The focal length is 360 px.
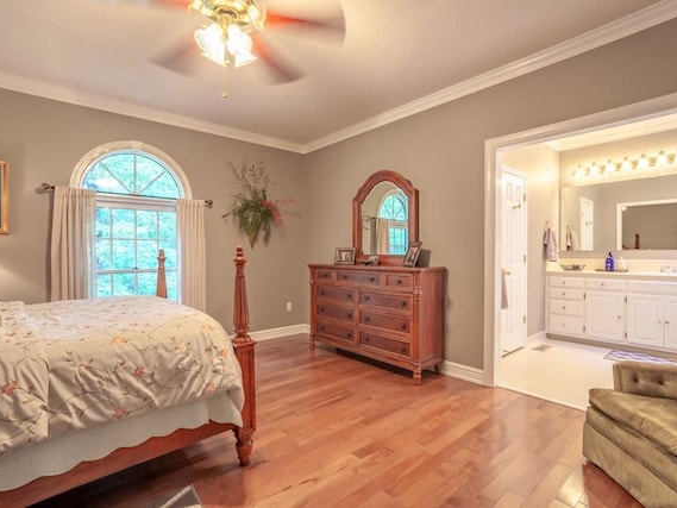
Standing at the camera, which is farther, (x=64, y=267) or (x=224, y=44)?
(x=64, y=267)

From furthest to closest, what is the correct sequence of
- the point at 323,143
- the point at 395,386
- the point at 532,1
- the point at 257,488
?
1. the point at 323,143
2. the point at 395,386
3. the point at 532,1
4. the point at 257,488

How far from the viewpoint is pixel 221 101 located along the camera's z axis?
364cm

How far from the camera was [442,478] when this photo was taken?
6.12 feet

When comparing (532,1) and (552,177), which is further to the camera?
(552,177)

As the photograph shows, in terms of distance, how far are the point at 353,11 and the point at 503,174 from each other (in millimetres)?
2492

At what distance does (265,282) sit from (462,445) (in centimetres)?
330

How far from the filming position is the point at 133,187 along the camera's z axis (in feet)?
12.7

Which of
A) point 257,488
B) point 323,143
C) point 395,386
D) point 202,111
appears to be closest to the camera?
point 257,488

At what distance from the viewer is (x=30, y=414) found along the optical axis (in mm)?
1296

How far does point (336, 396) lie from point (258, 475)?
3.62 feet

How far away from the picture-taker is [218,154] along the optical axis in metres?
4.43

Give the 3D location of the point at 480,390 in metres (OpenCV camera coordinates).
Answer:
(1.20, 1.16, 3.04)

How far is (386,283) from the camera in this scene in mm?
3502

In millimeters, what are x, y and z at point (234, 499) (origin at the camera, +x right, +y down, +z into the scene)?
(-497, 1175, 1710)

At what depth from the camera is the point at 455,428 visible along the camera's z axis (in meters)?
2.38

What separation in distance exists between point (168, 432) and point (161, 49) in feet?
8.64

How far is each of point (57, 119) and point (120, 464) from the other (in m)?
3.29

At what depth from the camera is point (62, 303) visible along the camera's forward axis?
103 inches

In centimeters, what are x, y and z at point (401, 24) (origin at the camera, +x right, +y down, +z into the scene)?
(42, -155, 241)

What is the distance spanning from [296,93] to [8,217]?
281 centimetres

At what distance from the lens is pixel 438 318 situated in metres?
3.45
